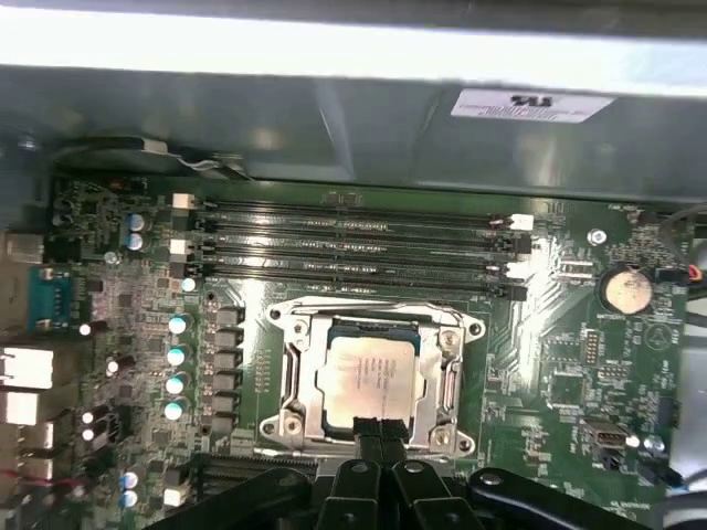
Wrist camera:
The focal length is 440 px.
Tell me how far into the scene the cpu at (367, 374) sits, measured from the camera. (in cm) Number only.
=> 20.2
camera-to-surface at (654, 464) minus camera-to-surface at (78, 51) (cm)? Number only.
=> 14.6
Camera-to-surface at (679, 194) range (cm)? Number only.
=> 18.4
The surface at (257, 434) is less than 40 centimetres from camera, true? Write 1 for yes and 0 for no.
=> 1
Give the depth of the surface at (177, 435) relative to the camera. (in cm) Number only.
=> 21.7
